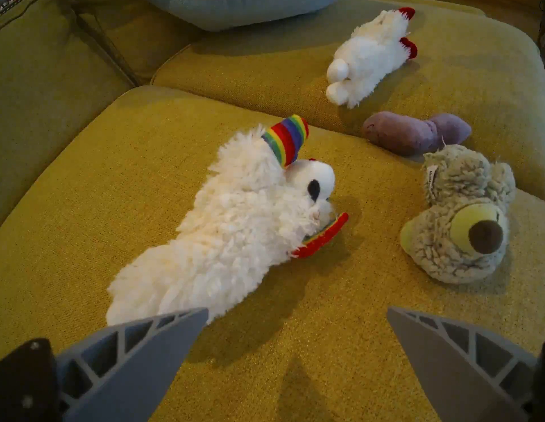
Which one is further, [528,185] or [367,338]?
[528,185]

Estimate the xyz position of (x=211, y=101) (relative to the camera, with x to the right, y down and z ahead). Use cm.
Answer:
(-8.7, -15.6, 39.7)

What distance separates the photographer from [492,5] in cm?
260.6

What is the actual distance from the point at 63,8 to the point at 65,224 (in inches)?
17.98

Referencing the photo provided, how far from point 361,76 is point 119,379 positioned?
0.36 m

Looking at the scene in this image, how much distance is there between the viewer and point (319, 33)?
0.45 metres

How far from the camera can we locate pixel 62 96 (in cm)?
42.7

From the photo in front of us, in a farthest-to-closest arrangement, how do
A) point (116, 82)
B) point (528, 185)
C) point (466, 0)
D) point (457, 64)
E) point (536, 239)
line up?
1. point (466, 0)
2. point (116, 82)
3. point (457, 64)
4. point (528, 185)
5. point (536, 239)

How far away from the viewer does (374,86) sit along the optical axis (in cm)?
33.9

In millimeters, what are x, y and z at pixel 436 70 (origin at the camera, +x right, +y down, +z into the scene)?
(225, -200, 352)

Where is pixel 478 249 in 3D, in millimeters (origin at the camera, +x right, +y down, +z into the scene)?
(117, 21, 139)

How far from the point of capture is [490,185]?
0.16m

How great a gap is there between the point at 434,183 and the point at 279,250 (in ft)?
0.38

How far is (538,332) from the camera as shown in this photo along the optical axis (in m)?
0.14

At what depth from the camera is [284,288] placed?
186 mm

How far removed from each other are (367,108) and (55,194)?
399 millimetres

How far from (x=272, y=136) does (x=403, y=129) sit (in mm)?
158

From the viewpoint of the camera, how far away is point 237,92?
16.80 inches

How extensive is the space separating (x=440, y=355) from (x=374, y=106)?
0.33 m

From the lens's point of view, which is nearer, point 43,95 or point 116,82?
point 43,95

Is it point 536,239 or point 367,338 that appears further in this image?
point 536,239

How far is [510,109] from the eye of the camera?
30.1 cm

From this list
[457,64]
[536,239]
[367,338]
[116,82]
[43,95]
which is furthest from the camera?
[116,82]
